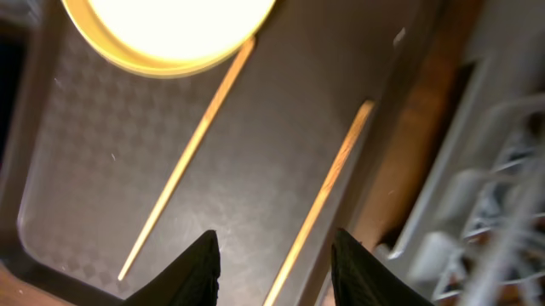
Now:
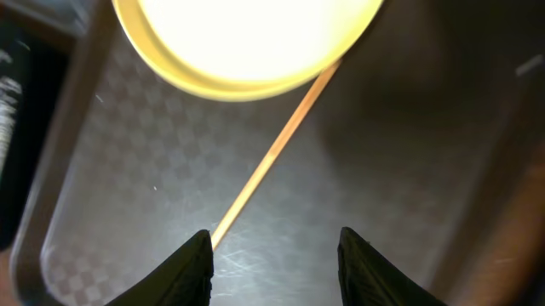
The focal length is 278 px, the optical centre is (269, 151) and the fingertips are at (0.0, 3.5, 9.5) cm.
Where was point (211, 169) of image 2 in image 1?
[159, 136]
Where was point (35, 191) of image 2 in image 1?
[5, 171]
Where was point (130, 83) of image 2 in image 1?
[84, 67]
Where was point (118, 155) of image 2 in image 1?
[79, 131]
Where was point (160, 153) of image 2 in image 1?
[115, 127]
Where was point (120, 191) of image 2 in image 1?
[84, 164]
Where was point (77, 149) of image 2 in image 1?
[41, 128]
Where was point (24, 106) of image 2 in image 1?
out of view
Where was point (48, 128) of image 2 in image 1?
[13, 111]
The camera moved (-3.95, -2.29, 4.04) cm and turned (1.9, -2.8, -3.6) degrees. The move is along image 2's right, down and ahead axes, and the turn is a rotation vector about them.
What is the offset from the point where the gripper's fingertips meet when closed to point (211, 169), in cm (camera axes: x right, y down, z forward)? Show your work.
Same point in image 1: (159, 136)
Lens distortion: small
Corrected for the turn = (159, 136) rotated by (-1.9, 2.8, 3.6) degrees = (175, 139)
Parallax in x = 175 − 211 = -36 px
Pixels from centre = 175 − 269 = -94 px
Depth = (focal length × move right − pixels from centre × move ahead) / parallax = (278 × (-3.95) − (-94) × 4.04) / (-36) = (-1098.1 − (-379.76)) / (-36) = -718.34 / (-36) = 20.0 cm
Right of the camera = (x − centre x) × depth / focal length = (211 − 269) × 20.0 / 278 = -4.2 cm
Down from the camera = (y − centre y) × depth / focal length = (169 − 151) × 20.0 / 278 = 1.3 cm
Offset = (right, down, depth) − fingertips = (-4.2, 1.3, 20.0) − (0.0, 3.5, 9.5) = (-4.2, -2.2, 10.5) cm
Would closing now pinch that exact spot? no
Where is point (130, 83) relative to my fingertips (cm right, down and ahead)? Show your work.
Same point in image 1: (84, 67)
Lens distortion: small, but the parallax is too slight for a reliable depth
Depth ≈ 20.4 cm
Right of the camera = (x − centre x) × depth / focal length = (130 − 269) × 20.4 / 278 = -10.2 cm
Down from the camera = (y − centre y) × depth / focal length = (83 − 151) × 20.4 / 278 = -5.0 cm
Offset = (right, down, depth) − fingertips = (-10.2, -5.0, 20.4) − (0.0, 3.5, 9.5) = (-10.2, -8.5, 10.9) cm
Would closing now pinch that exact spot? no
